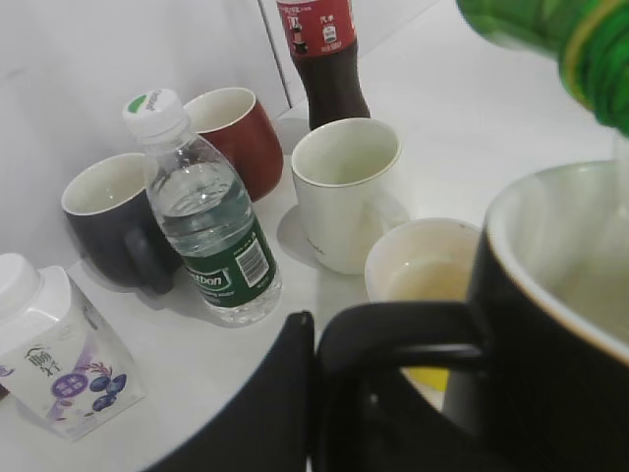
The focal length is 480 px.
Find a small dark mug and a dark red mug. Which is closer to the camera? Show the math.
Small dark mug: pixel (109, 221), depth ≈ 35.2 cm
Dark red mug: pixel (237, 133), depth ≈ 42.2 cm
Comparison: 35.2 < 42.2
Answer: small dark mug
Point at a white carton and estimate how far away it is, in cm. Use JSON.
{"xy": [49, 348], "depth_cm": 27.0}
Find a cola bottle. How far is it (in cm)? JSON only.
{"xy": [324, 54], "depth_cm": 40.6}
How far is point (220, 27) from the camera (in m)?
0.486
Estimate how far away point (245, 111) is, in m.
0.458
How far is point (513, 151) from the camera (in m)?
0.430
